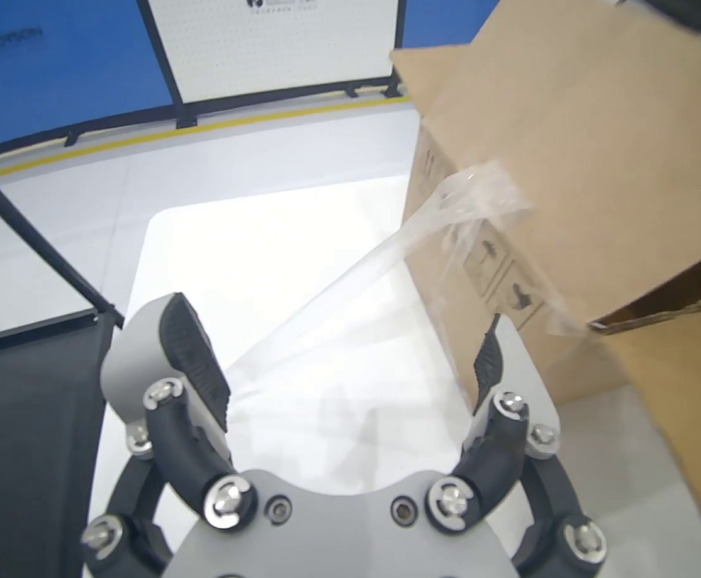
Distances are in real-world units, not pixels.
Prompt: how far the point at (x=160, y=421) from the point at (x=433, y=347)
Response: The distance is about 27.9 centimeters.

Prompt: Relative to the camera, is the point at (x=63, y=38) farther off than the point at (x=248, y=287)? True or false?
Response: True.

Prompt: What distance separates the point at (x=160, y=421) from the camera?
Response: 6.8 centimeters, roughly.

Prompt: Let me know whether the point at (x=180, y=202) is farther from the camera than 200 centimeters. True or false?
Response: False.

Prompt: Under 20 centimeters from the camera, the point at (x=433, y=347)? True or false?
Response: False.

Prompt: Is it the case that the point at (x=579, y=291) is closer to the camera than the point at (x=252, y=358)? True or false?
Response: True.

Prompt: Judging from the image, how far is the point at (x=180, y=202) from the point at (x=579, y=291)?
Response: 164.8 centimeters

